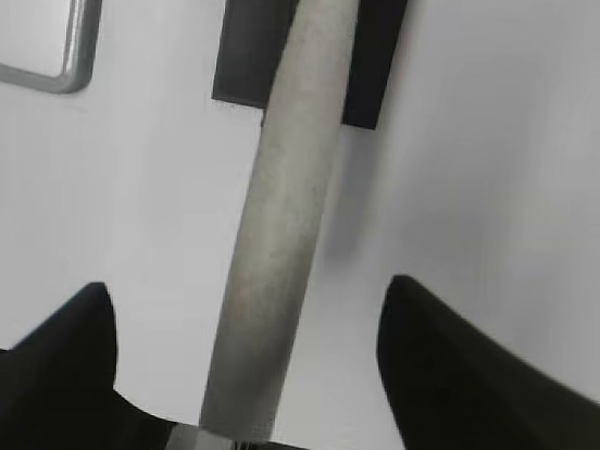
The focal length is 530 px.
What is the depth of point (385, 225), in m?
0.271
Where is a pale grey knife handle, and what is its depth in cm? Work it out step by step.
Location: (279, 232)
Edges: (247, 194), (323, 211)
Size in the image = sqrt((323 - 247)^2 + (211 - 194)^2) = 78 px
Physical size: about 1.9 cm
Distance = focal length * physical size / size in the image = 530 * 1.9 / 78 = 12.9 cm
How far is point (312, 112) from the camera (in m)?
0.118
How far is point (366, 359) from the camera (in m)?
0.293
